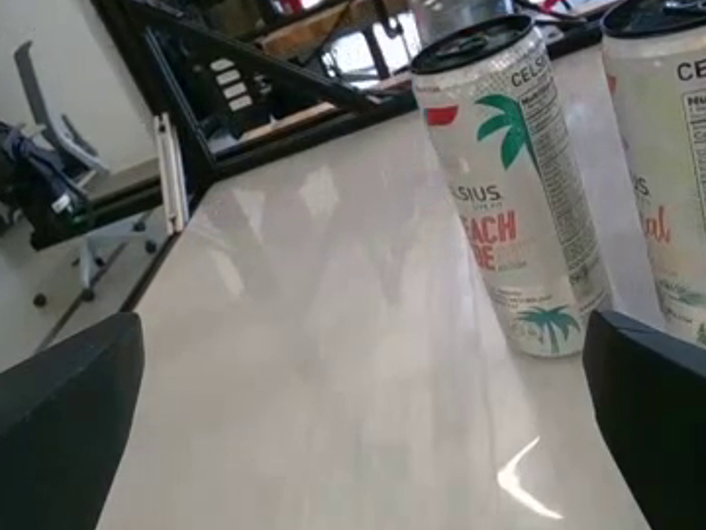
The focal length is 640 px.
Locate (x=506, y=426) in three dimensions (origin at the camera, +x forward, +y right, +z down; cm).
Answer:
(31.5, 7.4, 7.8)

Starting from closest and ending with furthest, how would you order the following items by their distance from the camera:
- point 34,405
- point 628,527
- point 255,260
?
1. point 34,405
2. point 628,527
3. point 255,260

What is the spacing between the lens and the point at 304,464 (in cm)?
34.7

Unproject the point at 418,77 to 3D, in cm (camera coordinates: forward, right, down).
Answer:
(26.7, 2.7, -7.9)

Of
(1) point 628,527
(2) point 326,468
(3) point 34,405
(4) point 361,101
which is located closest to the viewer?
(3) point 34,405

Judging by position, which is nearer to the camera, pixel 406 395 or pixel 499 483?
pixel 499 483

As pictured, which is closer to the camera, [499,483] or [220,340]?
[499,483]

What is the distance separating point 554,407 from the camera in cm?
31.5

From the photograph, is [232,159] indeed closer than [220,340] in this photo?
No

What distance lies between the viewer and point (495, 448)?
307 millimetres

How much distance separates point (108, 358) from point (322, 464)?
0.27m

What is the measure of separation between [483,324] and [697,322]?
5.23 inches

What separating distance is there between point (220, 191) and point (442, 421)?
0.54 meters

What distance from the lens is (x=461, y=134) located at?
27.1 cm

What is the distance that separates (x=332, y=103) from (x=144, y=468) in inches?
19.24

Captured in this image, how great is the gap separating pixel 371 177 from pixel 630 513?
43.3 cm

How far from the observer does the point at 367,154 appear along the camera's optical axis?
0.70m

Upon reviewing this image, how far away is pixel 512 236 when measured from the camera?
296mm

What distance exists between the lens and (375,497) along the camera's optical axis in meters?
0.31

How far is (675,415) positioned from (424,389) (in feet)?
0.91

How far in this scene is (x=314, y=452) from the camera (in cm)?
35.0

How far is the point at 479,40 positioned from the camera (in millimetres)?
268

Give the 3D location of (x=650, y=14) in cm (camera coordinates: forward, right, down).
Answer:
(21.6, 9.9, -8.4)
